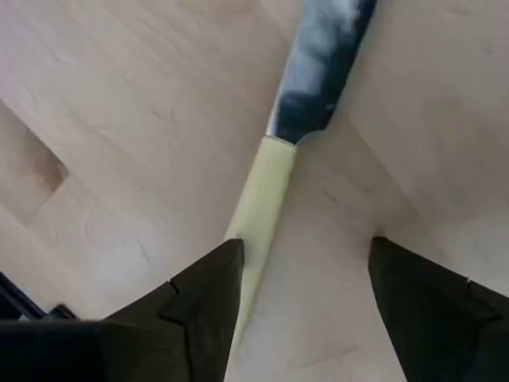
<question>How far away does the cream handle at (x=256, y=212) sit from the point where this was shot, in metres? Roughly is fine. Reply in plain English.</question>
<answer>Looks like 0.10 m.</answer>
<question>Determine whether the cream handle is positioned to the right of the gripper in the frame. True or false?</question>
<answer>False</answer>
